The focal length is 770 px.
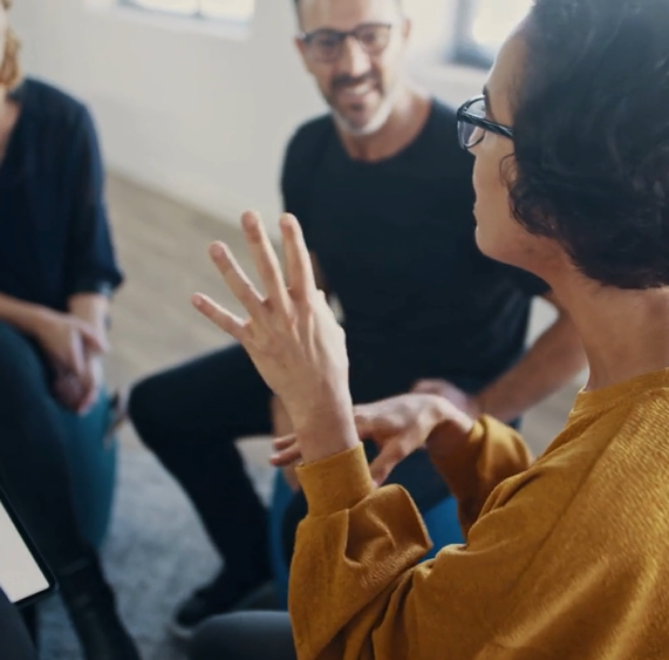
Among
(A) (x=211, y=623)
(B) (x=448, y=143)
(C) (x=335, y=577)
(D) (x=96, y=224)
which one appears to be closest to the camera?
(C) (x=335, y=577)

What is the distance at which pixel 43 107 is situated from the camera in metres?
1.43

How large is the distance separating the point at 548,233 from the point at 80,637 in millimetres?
985

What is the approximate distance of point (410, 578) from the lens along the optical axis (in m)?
0.71

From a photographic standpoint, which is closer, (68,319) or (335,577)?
(335,577)

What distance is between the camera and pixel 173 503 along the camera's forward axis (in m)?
1.77

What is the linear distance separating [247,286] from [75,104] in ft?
2.99

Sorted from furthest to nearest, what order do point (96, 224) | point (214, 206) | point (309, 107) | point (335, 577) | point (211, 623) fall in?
point (214, 206)
point (309, 107)
point (96, 224)
point (211, 623)
point (335, 577)

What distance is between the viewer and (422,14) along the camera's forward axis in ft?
7.95

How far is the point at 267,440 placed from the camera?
199 cm

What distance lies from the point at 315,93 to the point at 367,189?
1.60m

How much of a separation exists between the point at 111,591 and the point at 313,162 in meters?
0.81

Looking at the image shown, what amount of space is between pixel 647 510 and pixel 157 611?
1168mm

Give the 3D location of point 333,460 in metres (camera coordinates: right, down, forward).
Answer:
(0.00, 0.12, 0.74)

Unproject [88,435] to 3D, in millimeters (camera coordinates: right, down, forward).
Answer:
(-472, 202, 1490)

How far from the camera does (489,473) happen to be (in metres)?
0.94

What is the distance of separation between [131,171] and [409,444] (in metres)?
3.30

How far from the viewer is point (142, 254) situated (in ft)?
9.91

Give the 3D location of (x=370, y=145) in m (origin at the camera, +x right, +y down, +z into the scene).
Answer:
(0.06, -0.32, 1.33)

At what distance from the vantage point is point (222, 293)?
8.67 ft

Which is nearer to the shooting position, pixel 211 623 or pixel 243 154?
pixel 211 623

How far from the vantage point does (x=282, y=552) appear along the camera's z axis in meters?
1.20

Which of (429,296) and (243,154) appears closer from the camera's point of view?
(429,296)
